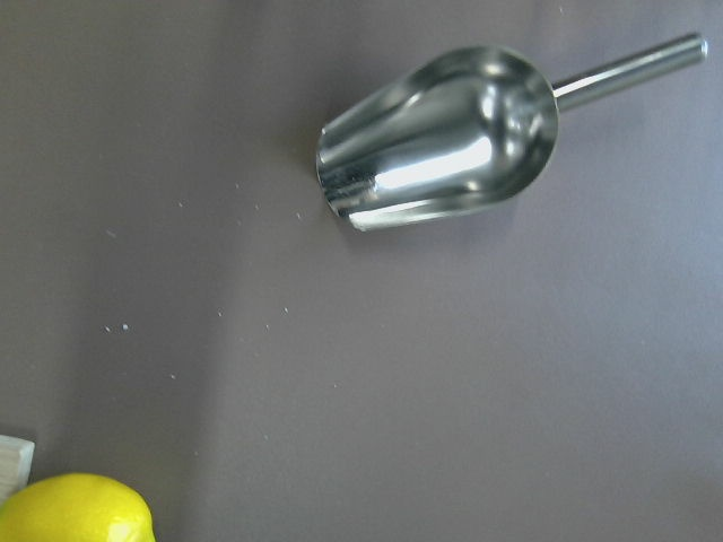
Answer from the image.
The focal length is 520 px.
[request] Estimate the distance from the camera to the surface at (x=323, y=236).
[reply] ~345 millimeters
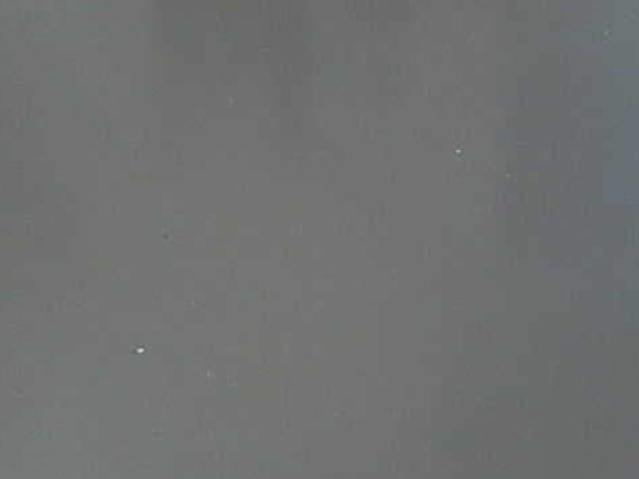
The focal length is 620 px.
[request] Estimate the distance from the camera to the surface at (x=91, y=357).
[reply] ~327 millimeters
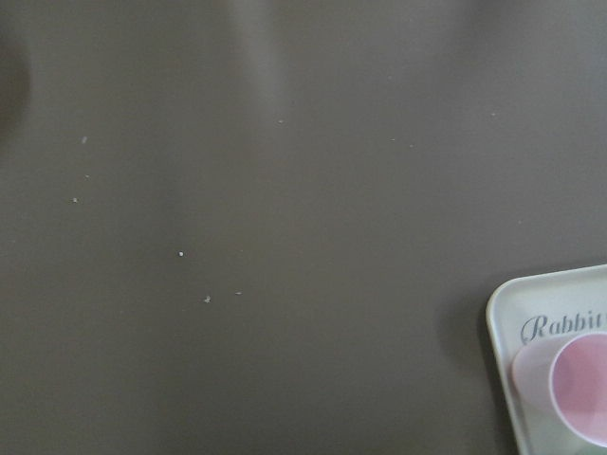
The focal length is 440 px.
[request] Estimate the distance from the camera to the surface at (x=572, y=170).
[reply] ~412 millimeters
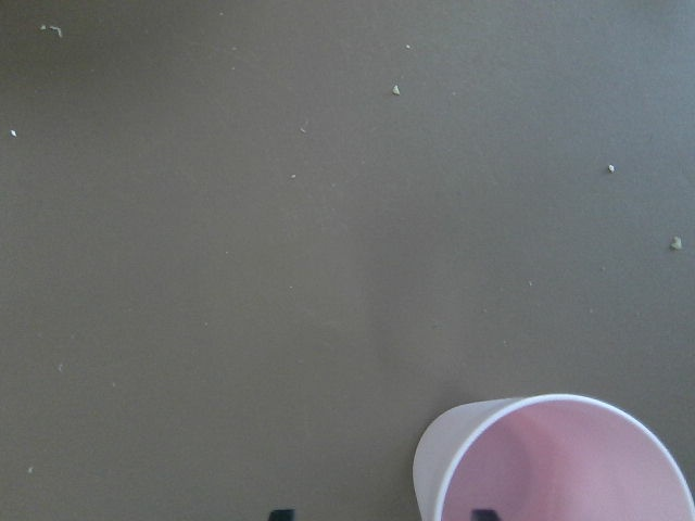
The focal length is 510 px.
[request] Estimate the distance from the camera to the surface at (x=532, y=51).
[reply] ~258 millimeters
